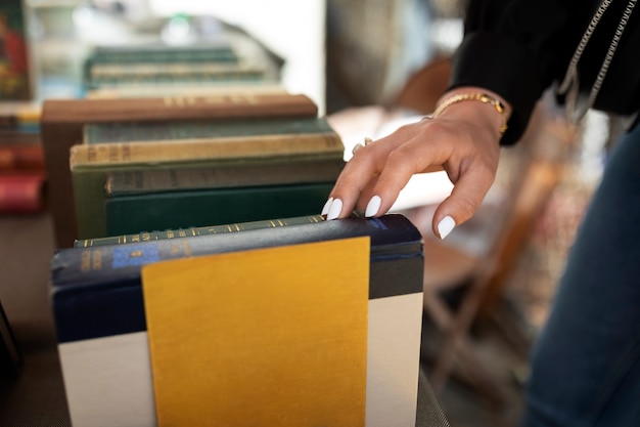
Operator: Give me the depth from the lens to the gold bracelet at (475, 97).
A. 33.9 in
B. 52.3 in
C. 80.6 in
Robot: A.
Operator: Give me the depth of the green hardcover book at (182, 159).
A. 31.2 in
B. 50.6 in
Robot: A.
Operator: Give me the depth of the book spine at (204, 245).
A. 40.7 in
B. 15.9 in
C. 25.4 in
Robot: C.
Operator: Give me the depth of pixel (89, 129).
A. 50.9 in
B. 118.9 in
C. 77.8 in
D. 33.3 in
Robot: D.
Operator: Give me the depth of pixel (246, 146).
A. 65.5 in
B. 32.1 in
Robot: B.
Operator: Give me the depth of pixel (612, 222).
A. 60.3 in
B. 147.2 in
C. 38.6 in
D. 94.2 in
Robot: C.
